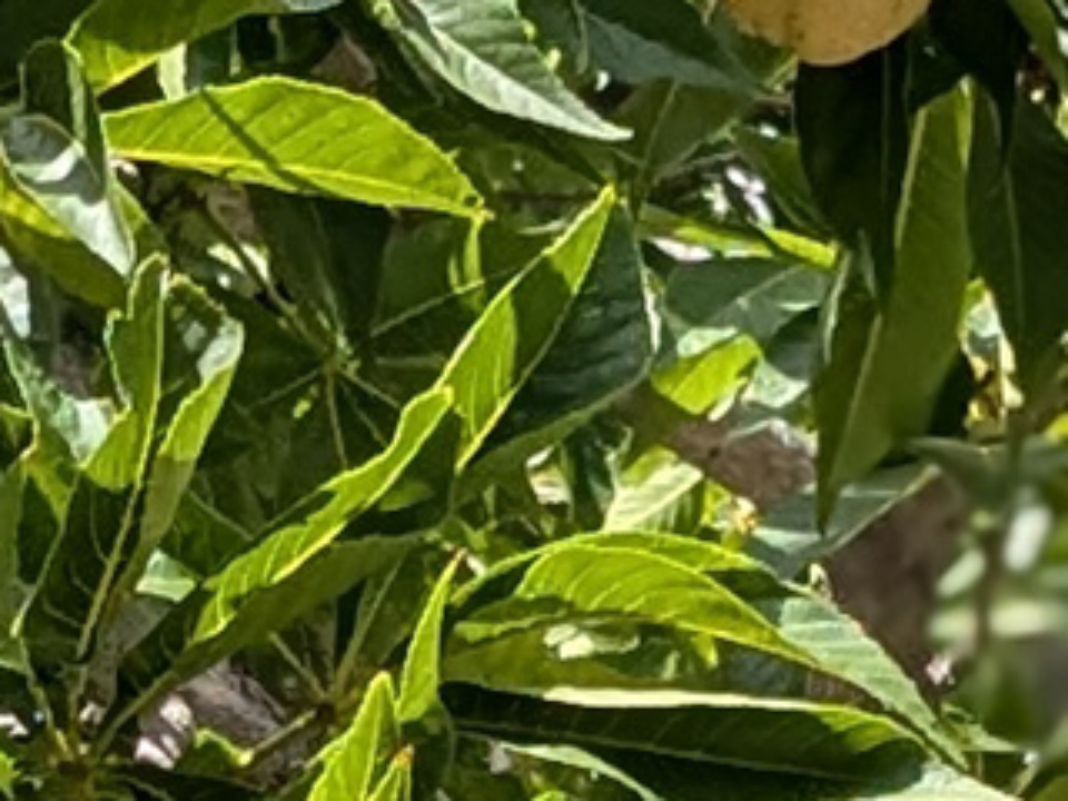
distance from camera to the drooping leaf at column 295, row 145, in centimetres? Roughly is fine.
99

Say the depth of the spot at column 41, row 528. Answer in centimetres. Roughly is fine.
97

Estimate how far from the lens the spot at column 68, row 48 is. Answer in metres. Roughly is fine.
0.97

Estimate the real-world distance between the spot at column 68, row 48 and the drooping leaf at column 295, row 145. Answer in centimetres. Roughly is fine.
4

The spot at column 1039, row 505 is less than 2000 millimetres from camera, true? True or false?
True.

